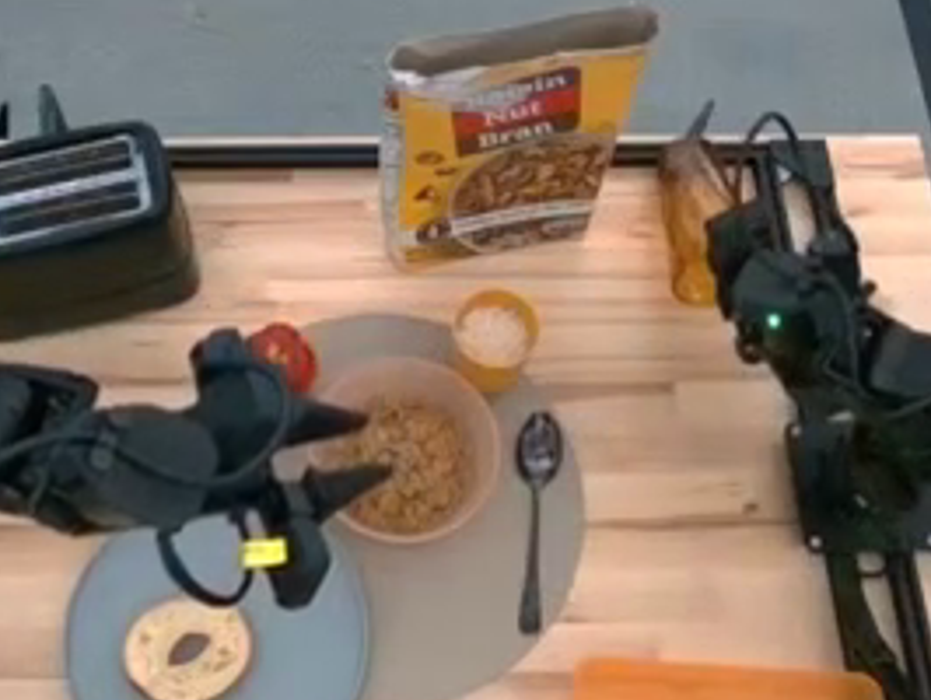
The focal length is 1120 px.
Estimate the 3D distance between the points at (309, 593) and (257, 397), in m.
0.118
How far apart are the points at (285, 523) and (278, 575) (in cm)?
2.9
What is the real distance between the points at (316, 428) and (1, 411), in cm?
20.6
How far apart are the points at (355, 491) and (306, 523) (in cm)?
6.9
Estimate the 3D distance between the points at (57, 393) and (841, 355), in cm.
59.7
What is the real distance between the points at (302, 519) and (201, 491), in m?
0.062
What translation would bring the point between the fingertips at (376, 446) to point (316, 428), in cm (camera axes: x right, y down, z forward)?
-3.9, -1.1, 0.1
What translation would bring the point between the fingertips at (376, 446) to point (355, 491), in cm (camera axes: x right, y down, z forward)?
-1.4, 2.5, -3.1
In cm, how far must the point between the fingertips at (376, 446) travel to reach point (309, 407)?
5.1
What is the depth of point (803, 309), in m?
0.848
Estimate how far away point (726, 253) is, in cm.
95.4
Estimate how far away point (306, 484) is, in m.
0.660
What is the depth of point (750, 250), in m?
0.954
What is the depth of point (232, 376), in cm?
62.8
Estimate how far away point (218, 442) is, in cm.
62.7
